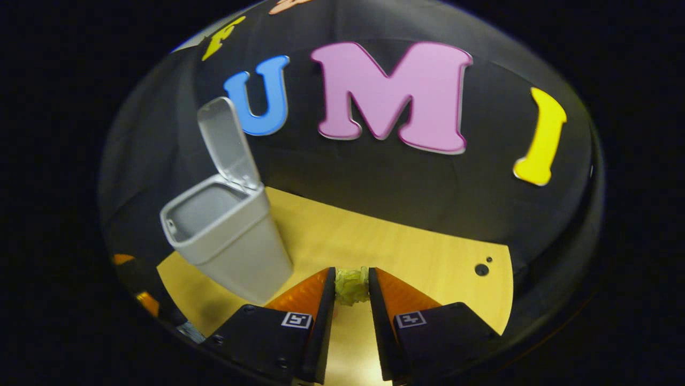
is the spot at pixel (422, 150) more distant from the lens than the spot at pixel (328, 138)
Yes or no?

No.

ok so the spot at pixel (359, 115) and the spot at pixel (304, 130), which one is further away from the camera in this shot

spot at pixel (304, 130)

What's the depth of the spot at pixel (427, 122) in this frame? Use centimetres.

30.7

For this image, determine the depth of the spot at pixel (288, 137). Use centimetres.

48.1

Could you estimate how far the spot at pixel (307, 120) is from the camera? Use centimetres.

41.5

